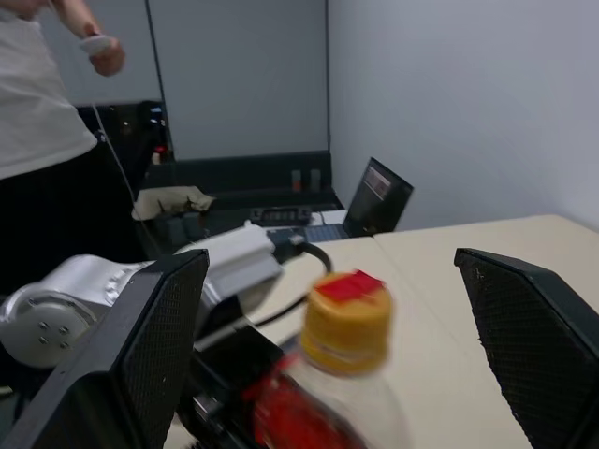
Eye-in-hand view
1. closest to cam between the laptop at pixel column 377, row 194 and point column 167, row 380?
point column 167, row 380
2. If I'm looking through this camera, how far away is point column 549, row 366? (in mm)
66 mm
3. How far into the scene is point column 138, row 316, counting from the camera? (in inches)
2.6 in
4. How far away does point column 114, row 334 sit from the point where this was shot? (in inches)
2.5 in
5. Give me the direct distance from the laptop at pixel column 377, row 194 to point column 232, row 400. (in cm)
83.8 cm
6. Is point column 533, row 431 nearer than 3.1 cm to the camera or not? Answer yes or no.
no
